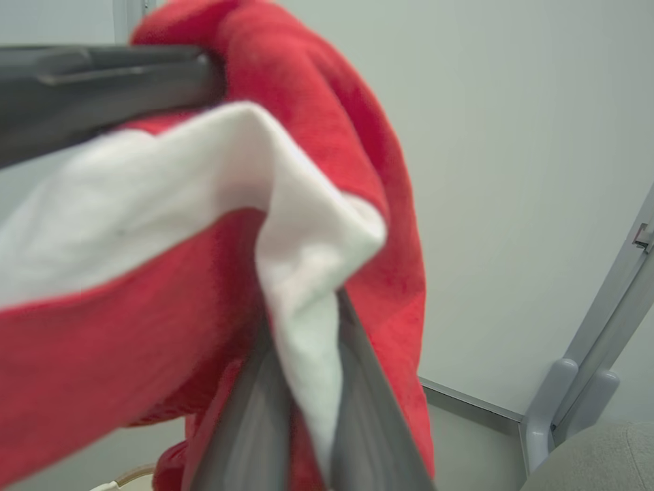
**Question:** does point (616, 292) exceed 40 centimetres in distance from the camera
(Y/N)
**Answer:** Y

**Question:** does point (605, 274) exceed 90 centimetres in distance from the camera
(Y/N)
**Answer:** N

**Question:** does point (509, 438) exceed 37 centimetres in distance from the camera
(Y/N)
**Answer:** Y

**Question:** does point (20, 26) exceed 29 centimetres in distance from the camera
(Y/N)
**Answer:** Y

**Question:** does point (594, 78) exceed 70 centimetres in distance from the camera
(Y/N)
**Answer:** N

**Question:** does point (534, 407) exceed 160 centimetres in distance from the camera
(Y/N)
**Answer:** N

